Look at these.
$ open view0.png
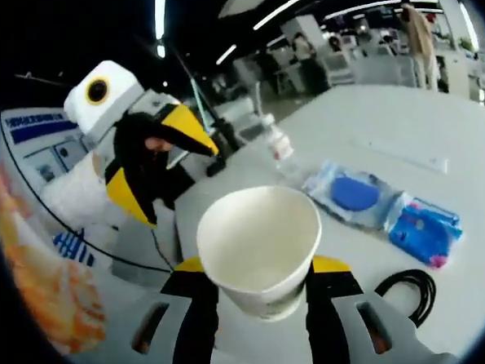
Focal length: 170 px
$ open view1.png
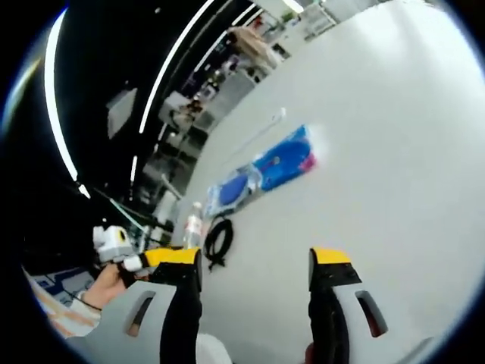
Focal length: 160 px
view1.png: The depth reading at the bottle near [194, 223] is 44.2 cm.
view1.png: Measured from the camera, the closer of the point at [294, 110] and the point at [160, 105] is the point at [294, 110].
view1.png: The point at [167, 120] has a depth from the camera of 358.2 cm.
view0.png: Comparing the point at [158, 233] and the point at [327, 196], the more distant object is the point at [158, 233].
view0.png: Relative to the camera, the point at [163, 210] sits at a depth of 64.2 cm.
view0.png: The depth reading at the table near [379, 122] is 41.1 cm.
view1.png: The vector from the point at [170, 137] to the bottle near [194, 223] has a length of 403.0 cm.
